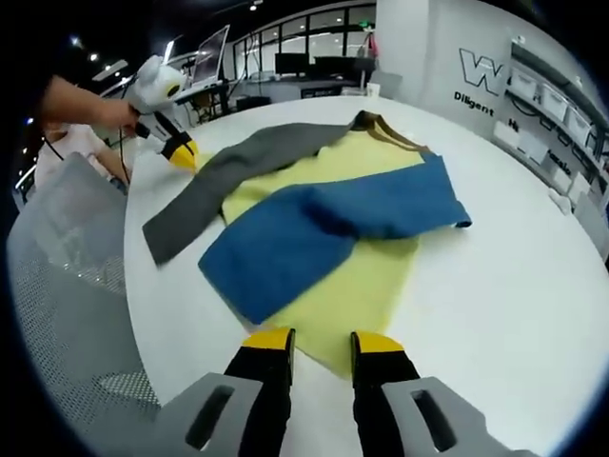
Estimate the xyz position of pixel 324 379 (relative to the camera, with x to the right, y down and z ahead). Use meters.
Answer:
(0.005, 0.085, 0.099)

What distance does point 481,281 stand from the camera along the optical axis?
141mm

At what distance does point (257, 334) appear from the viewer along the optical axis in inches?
3.85

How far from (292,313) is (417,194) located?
0.628ft

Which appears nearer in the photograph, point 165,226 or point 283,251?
point 283,251

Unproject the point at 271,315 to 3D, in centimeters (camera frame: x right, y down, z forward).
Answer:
(-2.9, 5.1, 12.4)

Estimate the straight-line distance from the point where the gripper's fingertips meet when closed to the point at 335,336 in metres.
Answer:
0.013

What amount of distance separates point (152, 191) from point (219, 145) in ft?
0.541

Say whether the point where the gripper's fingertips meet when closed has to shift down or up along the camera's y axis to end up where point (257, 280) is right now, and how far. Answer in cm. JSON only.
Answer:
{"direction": "up", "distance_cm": 2.5}

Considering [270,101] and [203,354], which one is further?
[270,101]

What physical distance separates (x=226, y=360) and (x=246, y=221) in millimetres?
115

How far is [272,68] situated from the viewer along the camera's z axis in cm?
379.3

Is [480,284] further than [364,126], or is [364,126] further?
[364,126]

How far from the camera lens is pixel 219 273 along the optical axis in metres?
0.144

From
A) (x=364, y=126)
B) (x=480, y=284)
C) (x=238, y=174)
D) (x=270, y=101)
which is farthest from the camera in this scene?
(x=270, y=101)

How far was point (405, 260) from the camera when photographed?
15.7cm

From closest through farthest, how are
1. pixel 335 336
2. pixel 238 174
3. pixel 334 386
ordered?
1. pixel 334 386
2. pixel 335 336
3. pixel 238 174

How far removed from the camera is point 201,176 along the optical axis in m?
0.231

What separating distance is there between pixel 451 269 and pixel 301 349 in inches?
5.68

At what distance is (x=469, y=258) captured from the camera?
6.32 inches

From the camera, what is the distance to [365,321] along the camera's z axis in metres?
0.124

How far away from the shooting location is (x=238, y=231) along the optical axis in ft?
0.530

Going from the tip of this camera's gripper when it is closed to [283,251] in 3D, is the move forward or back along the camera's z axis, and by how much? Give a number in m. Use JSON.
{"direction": "forward", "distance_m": 0.026}

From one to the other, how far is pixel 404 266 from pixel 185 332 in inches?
7.06

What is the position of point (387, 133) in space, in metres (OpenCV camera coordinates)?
(0.148, -0.214, 0.357)

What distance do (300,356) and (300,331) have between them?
0.055 ft

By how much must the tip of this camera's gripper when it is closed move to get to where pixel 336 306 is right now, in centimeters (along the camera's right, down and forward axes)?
(0.3, -0.9, 0.4)
